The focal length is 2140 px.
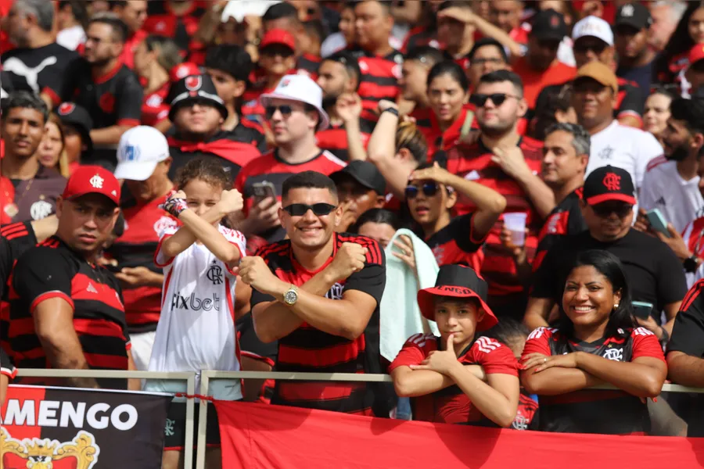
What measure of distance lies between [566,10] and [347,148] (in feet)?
22.1

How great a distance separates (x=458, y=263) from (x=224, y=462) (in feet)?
10.7

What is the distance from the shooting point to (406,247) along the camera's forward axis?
13.1 meters

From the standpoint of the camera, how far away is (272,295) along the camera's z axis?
1099 centimetres

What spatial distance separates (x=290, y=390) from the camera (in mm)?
11148

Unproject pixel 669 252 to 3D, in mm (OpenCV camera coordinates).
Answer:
(1997, 111, 13437)

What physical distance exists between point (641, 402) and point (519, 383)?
0.63m

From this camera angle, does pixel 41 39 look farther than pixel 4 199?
Yes

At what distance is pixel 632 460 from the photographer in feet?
35.2

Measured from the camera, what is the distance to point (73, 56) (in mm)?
21031

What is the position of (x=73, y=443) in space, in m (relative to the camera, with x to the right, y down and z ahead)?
(-1.43, 1.08, 11.00)

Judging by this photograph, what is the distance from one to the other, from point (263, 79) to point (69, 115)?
3.67 meters

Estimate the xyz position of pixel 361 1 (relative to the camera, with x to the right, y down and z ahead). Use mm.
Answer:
(98, -2326, 21391)

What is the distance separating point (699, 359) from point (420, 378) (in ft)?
4.77

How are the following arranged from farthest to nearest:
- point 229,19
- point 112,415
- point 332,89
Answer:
point 229,19 > point 332,89 > point 112,415

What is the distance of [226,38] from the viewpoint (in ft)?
78.2

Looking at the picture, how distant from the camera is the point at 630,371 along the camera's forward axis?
34.8 ft

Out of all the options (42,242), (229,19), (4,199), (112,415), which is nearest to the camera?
(112,415)

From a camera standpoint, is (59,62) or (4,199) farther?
(59,62)

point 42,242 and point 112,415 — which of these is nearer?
point 112,415

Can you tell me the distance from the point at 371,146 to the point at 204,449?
5.67 metres

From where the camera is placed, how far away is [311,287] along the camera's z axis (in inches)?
435

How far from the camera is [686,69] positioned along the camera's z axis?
19781 mm
